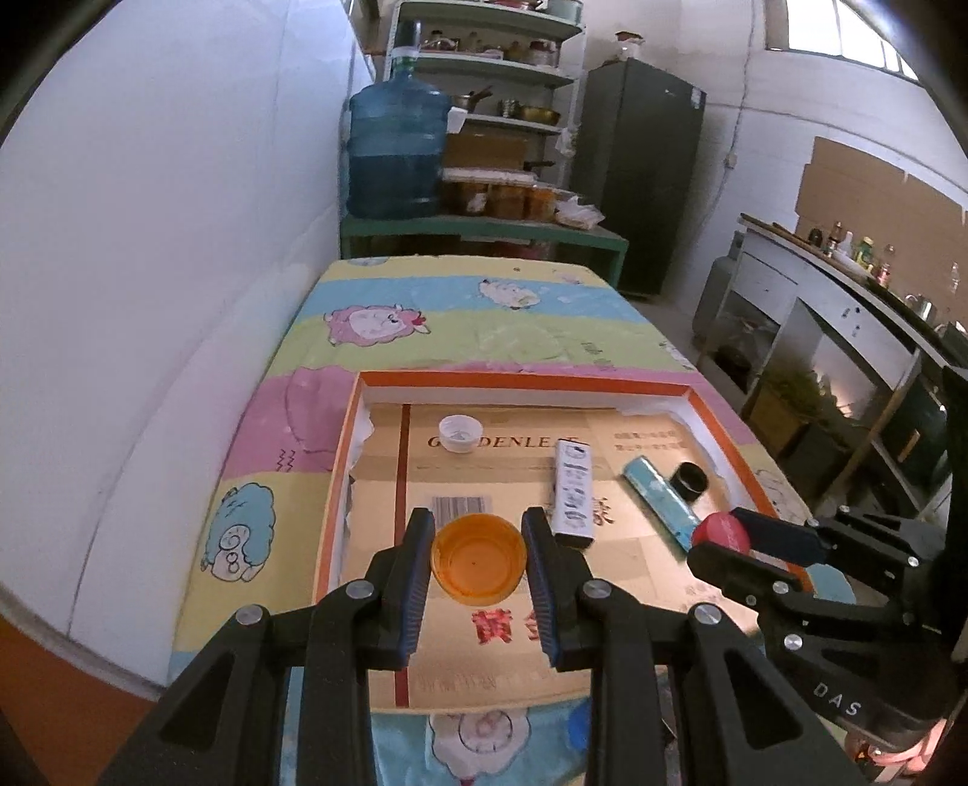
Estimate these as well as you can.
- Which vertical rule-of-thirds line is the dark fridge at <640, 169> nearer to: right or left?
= right
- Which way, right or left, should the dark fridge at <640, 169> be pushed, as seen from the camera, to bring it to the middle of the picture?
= left
